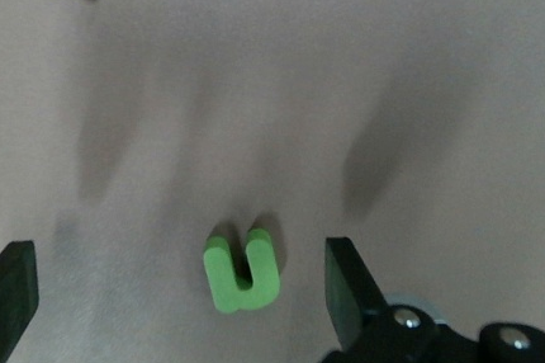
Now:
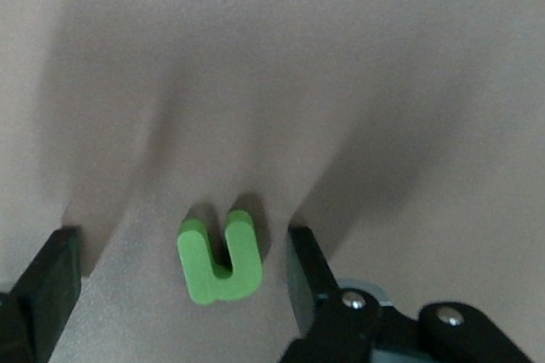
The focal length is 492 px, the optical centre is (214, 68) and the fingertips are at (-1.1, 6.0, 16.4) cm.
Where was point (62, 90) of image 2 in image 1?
[100, 120]
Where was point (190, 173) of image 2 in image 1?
[214, 195]
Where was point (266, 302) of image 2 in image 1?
[284, 311]
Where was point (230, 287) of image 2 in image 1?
[250, 297]
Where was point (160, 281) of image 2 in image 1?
[188, 292]
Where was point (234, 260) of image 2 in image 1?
[254, 273]
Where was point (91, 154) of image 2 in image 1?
[126, 177]
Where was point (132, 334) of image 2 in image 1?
[163, 339]
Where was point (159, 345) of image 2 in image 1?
[187, 350]
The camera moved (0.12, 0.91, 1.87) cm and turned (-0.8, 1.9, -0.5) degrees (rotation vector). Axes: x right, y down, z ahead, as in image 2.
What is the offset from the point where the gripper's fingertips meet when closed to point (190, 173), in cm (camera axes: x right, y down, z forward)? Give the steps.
Match in image 1: (214, 195)
Lens distortion: small
Corrected for the turn = (214, 195) rotated by (0.8, -1.9, 0.5) degrees = (197, 188)
Disparity in y = 188 − 173 = 15 px
Pixels from centre = 188 − 68 = 120 px
Depth = (focal length × move down − pixels from centre × move ahead) / disparity = (492 × 0.91 − 120 × 1.87) / 15 = (447.72 − 224.4) / 15 = 223.32 / 15 = 14.9 cm
Right of the camera = (x − centre x) × depth / focal length = (190 − 214) × 14.9 / 492 = -0.7 cm
Down from the camera = (y − centre y) × depth / focal length = (173 − 68) × 14.9 / 492 = 3.2 cm
Offset = (right, down, depth) − fingertips = (-0.7, 3.2, 14.9) − (-1.1, 6.0, 16.4) = (0.4, -2.8, -1.5) cm
Is that point where the fingertips would close? no
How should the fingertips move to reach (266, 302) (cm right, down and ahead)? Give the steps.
Match in image 1: (284, 311)
Lens distortion: small
Corrected for the turn = (284, 311) rotated by (0.8, -1.9, 0.5) degrees = (265, 302)
Disparity in x = 265 − 266 = -1 px, too small to triangulate
Estimated depth ≈ 15.2 cm
Right of the camera = (x − centre x) × depth / focal length = (266 − 214) × 15.2 / 492 = 1.6 cm
Down from the camera = (y − centre y) × depth / focal length = (302 − 68) × 15.2 / 492 = 7.2 cm
Offset = (right, down, depth) − fingertips = (1.6, 7.2, 15.2) − (-1.1, 6.0, 16.4) = (2.7, 1.2, -1.2) cm
Is that point where the fingertips would close? maybe
